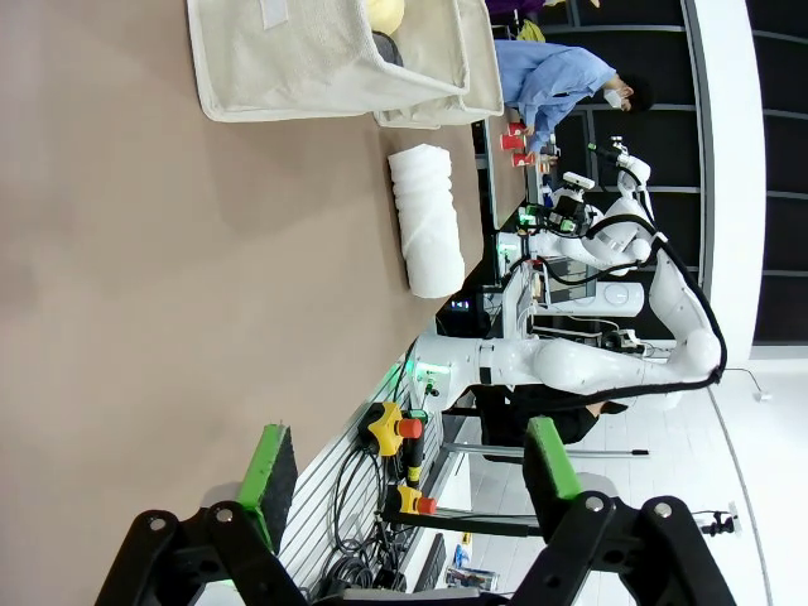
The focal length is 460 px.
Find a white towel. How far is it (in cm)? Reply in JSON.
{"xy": [422, 220], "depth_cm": 59.4}
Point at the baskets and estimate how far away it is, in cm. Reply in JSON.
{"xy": [322, 56], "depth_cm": 25.1}
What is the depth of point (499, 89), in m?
0.735
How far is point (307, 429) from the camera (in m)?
0.421
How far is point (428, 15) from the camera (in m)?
0.456
